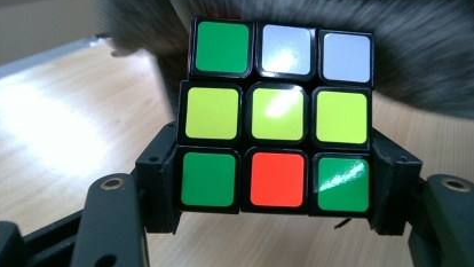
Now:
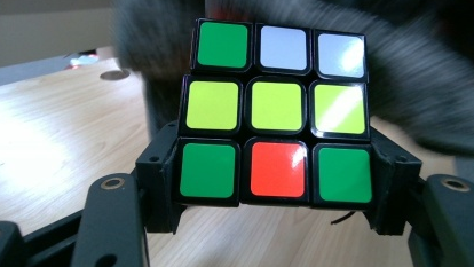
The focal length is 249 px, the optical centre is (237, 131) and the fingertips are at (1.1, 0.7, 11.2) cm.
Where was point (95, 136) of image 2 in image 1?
[109, 114]
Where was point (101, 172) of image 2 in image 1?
[116, 149]
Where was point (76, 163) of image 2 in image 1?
[92, 141]
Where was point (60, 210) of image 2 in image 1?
[78, 189]
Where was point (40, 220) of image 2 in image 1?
[61, 199]
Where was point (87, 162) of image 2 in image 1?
[102, 140]
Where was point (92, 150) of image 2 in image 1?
[106, 128]
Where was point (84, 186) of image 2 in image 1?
[100, 164]
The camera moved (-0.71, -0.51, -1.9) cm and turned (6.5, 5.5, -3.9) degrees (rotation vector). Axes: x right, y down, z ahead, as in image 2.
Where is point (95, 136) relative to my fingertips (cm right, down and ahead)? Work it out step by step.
Match in image 1: (109, 114)
Lens distortion: small
With the camera's turn undone = (109, 114) rotated by (-6.5, -5.5, 3.9) degrees = (78, 132)
Disparity in x = 78 - 95 = -17 px
Pixels from centre = 78 - 237 = -159 px
Depth = (focal length × move right - pixels from centre × move ahead) / disparity = (249 × (-0.71) - (-159) × (-1.9)) / (-17) = (-176.79 - 302.1) / (-17) = -478.89 / (-17) = 28.2 cm
Right of the camera ≈ -16.3 cm
Down from the camera ≈ 0.7 cm
Offset = (right, down, depth) - fingertips = (-16.3, 0.7, 28.2) - (1.1, 0.7, 11.2) = (-17.4, 0.0, 17.0) cm
Would closing now pinch that exact spot? no
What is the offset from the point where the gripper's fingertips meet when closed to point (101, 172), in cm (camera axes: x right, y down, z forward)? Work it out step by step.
Match in image 1: (116, 149)
Lens distortion: small
With the camera's turn undone = (116, 149) rotated by (-6.5, -5.5, 3.9) degrees = (81, 170)
Disparity in x = 81 - 101 = -20 px
Pixels from centre = 81 - 237 = -156 px
Depth = (focal length × move right - pixels from centre × move ahead) / disparity = (249 × (-0.71) - (-156) × (-1.9)) / (-20) = (-176.79 - 296.4) / (-20) = -473.19 / (-20) = 23.7 cm
Right of the camera ≈ -13.2 cm
Down from the camera ≈ 4.0 cm
Offset = (right, down, depth) - fingertips = (-13.2, 4.0, 23.7) - (1.1, 0.7, 11.2) = (-14.3, 3.3, 12.5) cm
Would closing now pinch that exact spot? no
